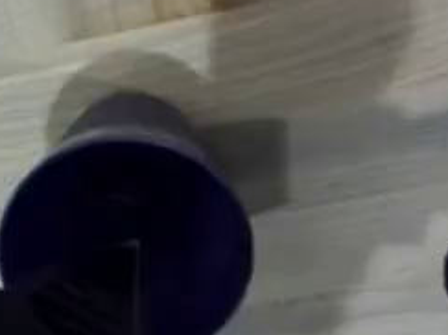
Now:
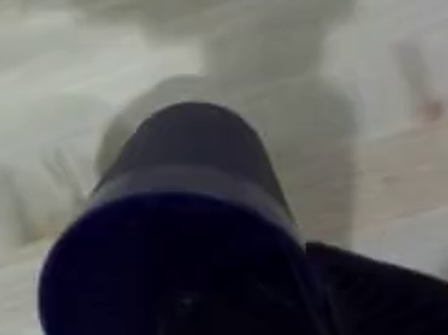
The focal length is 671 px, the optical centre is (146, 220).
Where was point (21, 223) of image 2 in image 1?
[73, 7]
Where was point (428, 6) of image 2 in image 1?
out of view
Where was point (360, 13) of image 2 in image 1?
out of view
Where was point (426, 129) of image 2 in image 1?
out of view
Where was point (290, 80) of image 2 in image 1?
out of view
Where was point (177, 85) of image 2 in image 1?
out of view
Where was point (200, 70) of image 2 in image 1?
out of view
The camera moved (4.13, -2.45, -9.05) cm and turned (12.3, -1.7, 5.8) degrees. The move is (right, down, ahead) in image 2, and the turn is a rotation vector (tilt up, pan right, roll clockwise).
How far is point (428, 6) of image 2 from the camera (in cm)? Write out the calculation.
In image 1: out of view, so can't triangulate
Depth ≈ 34.7 cm
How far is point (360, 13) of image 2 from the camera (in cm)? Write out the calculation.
In image 1: out of view, so can't triangulate
Depth ≈ 34.7 cm
